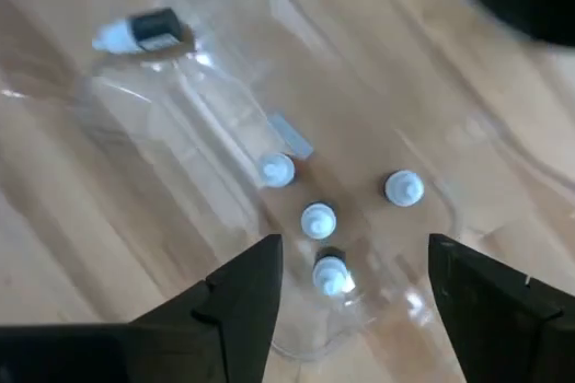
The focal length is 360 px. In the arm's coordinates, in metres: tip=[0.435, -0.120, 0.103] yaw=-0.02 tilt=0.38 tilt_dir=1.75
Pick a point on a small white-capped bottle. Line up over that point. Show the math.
Small white-capped bottle: pixel (318, 218)
Going straight down, the gripper lands at: (357, 219)
Gap right in the image ≈ -0.019 m
Gap up in the image ≈ 0.005 m
Image right, in the arm's axes = (cos(yaw), sin(yaw)) = (cos(-0.02), sin(-0.02)) = (1.000, -0.020)
Image up, in the arm's axes = (-sin(yaw), cos(yaw)) = (0.020, 1.000)
Move = gap right × image right + gap up × image up = -0.019 × (1.000, -0.020) + 0.005 × (0.020, 1.000) = (-0.019, 0.005) m
Target = tip + move = (0.435, -0.120) + (-0.019, 0.005) = (0.416, -0.115) m
Distance to move = √((-0.019)² + 0.005²) = 0.01965 m
Lined up before moving (within 0.02 m)? 0.01965 < 0.02, so yes
